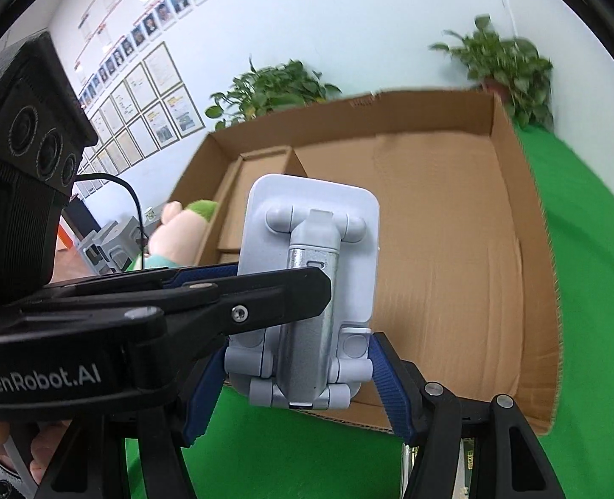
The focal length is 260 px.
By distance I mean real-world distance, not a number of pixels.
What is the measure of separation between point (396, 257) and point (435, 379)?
11.8cm

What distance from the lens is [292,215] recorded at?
0.107 meters

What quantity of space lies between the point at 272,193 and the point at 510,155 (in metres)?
0.267

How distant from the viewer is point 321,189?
0.377 feet

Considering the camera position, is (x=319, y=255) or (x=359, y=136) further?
(x=359, y=136)

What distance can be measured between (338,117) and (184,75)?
4.372ft

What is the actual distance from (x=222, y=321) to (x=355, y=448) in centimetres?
18.6

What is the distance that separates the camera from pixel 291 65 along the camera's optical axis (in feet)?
2.951

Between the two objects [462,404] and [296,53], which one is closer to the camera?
[462,404]

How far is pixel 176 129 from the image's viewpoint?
138.6 cm

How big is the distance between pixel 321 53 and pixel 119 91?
1491 mm

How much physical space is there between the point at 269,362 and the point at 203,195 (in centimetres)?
36.3

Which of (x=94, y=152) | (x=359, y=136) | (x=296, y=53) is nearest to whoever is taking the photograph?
(x=359, y=136)

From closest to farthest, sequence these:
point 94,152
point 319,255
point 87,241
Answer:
point 319,255 → point 94,152 → point 87,241

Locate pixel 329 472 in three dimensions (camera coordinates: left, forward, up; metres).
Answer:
(-0.020, 0.155, -0.181)

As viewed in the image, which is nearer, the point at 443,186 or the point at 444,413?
the point at 444,413

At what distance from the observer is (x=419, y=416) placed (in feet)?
0.196

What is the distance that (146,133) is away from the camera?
148.2 centimetres

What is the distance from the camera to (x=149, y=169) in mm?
1727

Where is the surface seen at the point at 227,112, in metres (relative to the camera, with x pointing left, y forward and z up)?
(0.347, 1.006, 0.613)

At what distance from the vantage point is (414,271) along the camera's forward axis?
22.5cm

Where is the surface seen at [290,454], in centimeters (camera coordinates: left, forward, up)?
(1.4, 17.6, -17.8)

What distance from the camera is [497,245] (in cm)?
19.8
